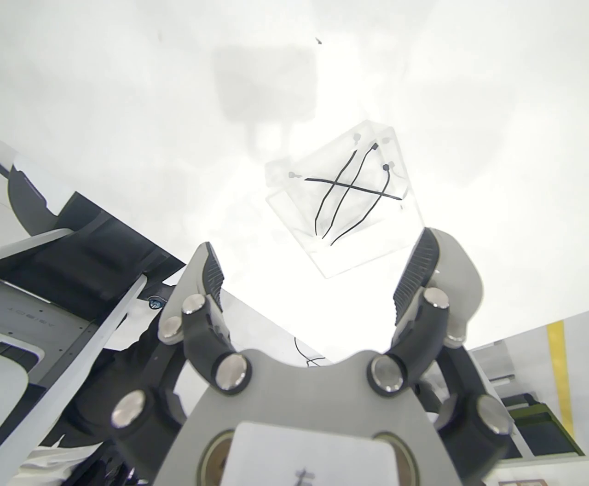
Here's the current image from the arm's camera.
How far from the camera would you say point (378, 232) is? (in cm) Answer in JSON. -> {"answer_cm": 20.9}
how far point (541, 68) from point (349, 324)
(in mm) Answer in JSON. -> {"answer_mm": 307}
